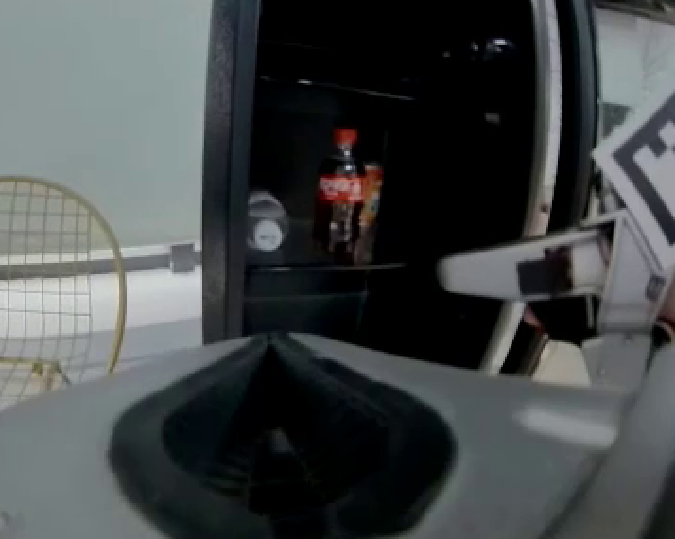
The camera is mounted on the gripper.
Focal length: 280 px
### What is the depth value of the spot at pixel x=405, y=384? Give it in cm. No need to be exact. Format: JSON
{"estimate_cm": 8}

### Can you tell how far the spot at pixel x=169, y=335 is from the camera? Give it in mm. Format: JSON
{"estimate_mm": 566}

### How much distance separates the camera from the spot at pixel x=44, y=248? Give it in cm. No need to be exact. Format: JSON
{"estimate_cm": 49}

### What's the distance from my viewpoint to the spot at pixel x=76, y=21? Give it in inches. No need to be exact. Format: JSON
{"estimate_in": 13}

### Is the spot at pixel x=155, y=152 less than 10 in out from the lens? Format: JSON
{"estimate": false}

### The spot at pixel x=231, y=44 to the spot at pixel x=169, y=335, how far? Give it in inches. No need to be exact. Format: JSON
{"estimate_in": 24}

